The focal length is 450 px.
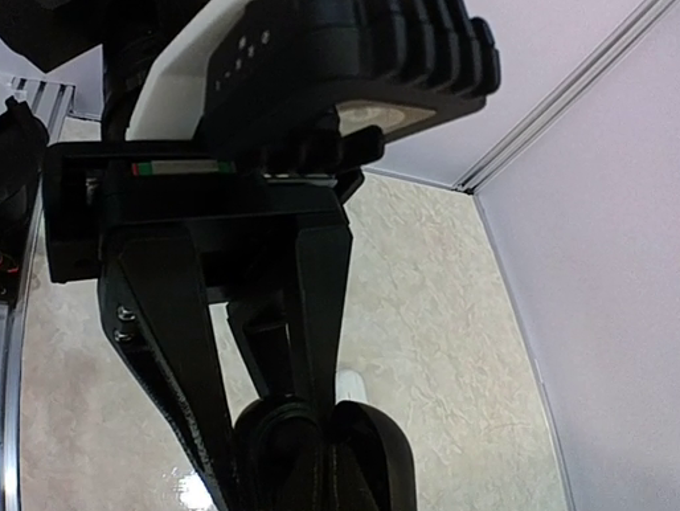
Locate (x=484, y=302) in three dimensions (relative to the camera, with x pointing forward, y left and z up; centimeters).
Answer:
(69.8, -23.2, -7.6)

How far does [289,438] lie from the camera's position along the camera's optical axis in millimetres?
103

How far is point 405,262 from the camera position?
0.653m

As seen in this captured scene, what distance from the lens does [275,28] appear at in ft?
0.191

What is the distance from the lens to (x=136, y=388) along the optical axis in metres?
0.386

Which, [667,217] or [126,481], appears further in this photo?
[667,217]

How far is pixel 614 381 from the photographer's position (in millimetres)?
585

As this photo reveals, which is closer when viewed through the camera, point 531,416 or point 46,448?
point 46,448

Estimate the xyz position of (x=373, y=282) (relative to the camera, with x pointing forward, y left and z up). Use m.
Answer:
(0.603, -0.045, -0.036)

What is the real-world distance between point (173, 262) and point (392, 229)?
1.917 ft

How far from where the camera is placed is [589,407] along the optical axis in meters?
0.615

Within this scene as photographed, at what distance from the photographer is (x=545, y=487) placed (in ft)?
1.879

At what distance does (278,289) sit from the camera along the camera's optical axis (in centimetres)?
13.1

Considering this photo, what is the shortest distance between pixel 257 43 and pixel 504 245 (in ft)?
2.637

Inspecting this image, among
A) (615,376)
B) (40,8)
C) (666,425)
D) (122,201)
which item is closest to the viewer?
(122,201)

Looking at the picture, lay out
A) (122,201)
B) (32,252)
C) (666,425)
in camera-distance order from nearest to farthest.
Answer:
(122,201), (32,252), (666,425)

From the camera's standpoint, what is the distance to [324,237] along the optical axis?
127 millimetres

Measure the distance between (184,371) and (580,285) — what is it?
0.702m

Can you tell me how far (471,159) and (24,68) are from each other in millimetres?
762

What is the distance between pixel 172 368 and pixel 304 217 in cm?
5.5

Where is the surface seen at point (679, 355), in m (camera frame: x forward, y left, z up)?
(0.500, -0.475, -0.145)

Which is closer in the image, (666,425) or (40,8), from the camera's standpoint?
(40,8)

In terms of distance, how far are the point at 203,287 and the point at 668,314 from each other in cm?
65.5
